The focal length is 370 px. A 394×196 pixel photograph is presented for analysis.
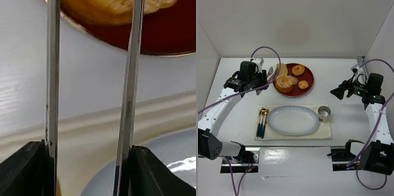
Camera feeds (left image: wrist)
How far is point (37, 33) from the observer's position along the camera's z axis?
0.37 metres

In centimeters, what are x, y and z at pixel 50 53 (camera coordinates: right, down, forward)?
(-4.7, -4.4, 36.6)

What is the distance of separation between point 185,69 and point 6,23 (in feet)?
0.63

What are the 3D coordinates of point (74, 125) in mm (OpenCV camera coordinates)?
(-23, 28, 368)

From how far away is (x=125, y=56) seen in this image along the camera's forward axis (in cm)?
38.1

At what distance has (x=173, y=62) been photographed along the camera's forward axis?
39.1cm

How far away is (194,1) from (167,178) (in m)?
0.33

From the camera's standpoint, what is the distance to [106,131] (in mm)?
370

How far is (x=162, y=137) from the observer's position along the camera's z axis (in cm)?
35.6

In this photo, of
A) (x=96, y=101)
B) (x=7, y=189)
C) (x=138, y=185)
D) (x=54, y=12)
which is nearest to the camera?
(x=7, y=189)

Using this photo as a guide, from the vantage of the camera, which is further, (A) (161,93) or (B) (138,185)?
(A) (161,93)

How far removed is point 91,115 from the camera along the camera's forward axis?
37.4 cm

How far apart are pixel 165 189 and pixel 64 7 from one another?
11.33 inches

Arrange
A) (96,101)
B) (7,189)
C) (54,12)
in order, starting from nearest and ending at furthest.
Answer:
1. (7,189)
2. (54,12)
3. (96,101)

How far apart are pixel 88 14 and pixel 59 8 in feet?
0.10

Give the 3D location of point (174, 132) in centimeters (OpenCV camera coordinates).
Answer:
(7.5, 3.4, 35.8)

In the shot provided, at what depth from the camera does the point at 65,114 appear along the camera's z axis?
37.1cm

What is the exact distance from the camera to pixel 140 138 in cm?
37.2

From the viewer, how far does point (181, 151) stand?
0.38 metres

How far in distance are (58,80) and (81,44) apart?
0.04m

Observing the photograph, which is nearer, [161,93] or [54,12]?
[54,12]

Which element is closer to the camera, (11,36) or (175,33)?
(11,36)

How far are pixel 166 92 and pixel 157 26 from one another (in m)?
0.07
